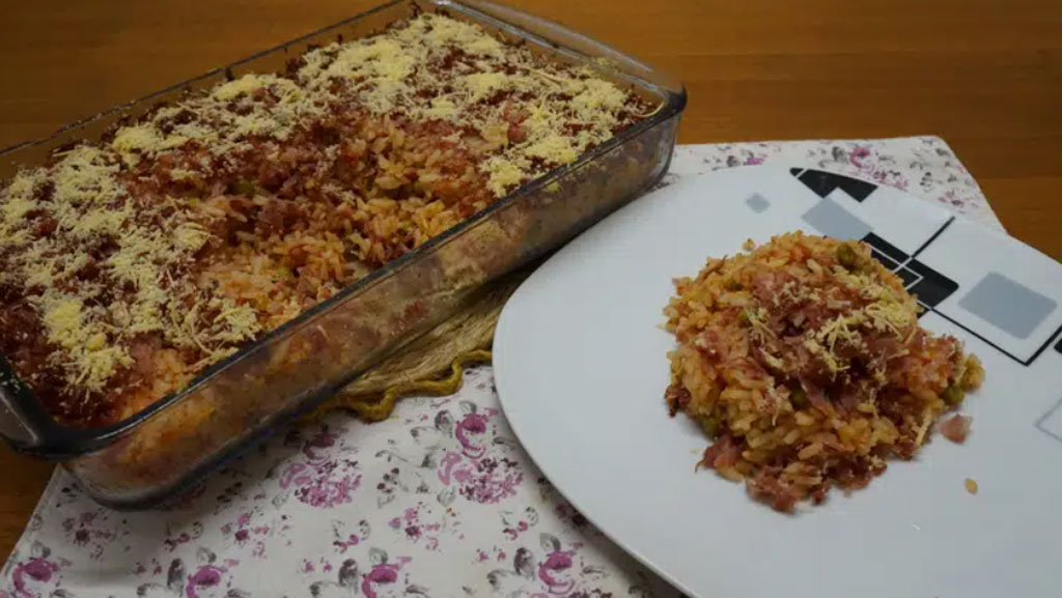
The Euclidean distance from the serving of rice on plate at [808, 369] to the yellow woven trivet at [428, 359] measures 16 cm.
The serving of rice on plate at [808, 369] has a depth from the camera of 44 cm.
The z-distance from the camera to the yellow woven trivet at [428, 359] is 50 cm.
